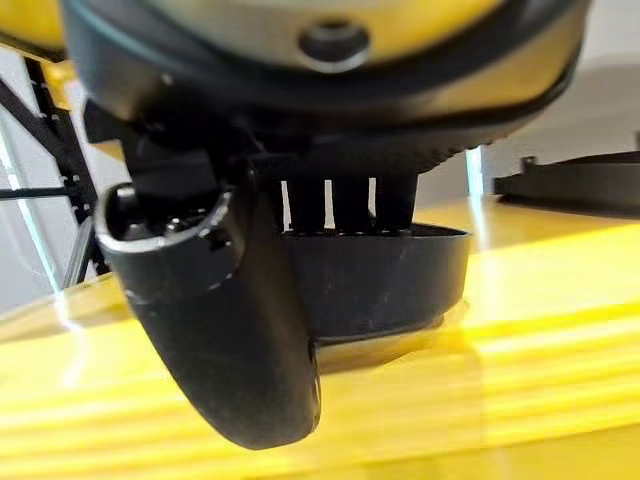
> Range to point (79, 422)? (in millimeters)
About 136mm.
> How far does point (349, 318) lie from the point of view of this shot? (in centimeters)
Maybe 9cm.
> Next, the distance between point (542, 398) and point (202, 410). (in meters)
approx 0.12m
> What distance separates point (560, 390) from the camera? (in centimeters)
It's 12cm away.
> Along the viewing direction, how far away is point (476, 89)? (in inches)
Close to 2in.
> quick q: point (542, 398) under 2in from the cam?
No.
